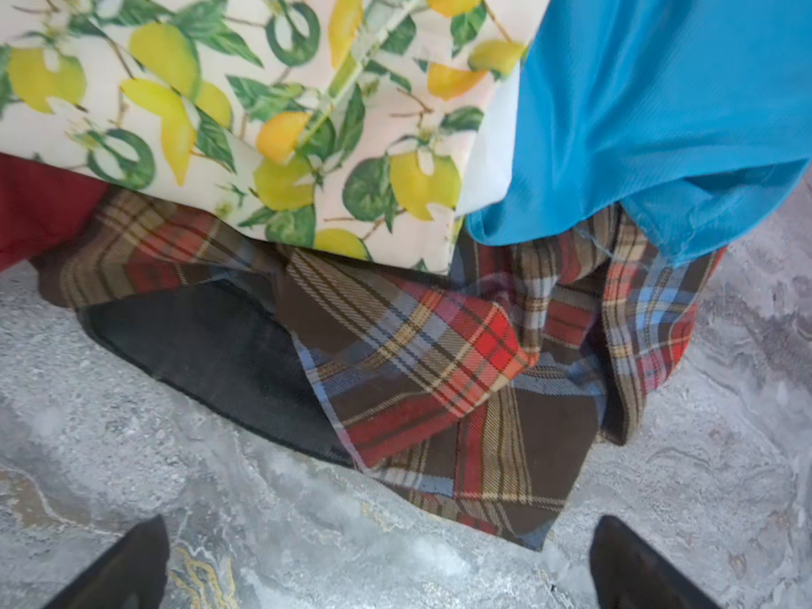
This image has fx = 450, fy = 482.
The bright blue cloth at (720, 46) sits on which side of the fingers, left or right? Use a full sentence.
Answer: The lateral correction needed for the bright blue cloth at (720, 46) is to the right.
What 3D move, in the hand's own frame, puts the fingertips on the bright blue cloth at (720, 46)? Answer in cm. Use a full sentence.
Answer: The hand-frame displacement from the fingertips to the bright blue cloth at (720, 46) is 12.5 centimeters right, 8.7 centimeters up and 11.8 centimeters forward.
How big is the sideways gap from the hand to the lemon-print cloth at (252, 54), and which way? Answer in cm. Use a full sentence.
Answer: To be in line with the lemon-print cloth at (252, 54), the fingertips should slide 3.9 centimeters left.
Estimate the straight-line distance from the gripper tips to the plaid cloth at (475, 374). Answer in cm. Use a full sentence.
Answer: Measured from the fingertips, the plaid cloth at (475, 374) is 8.7 centimeters away.
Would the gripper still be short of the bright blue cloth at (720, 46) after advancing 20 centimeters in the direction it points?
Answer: No
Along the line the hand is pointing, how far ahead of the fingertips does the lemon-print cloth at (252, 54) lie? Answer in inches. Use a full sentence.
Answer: The fingertips would come level with the lemon-print cloth at (252, 54) after a forward move of 4.0 inches.
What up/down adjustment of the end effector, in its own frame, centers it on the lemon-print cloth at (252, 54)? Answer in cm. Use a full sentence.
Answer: The up/down offset of the lemon-print cloth at (252, 54) from the tool axis, in the end effector's frame, is 8.5 centimeters up.
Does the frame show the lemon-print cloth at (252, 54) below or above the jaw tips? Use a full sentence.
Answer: In the frame, the lemon-print cloth at (252, 54) is above the jaw tips.
